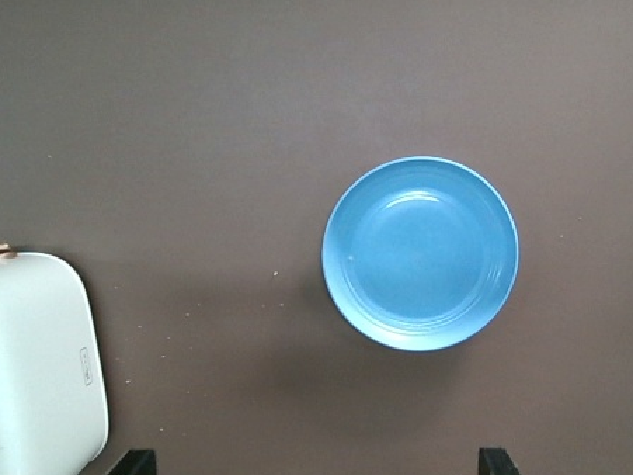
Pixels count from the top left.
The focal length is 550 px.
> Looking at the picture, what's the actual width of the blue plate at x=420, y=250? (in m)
0.196 m.
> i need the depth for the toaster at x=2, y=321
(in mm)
426 mm.
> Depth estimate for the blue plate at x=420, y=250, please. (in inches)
22.3 in.
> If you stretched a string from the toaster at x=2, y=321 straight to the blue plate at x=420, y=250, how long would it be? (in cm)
37.9 cm.
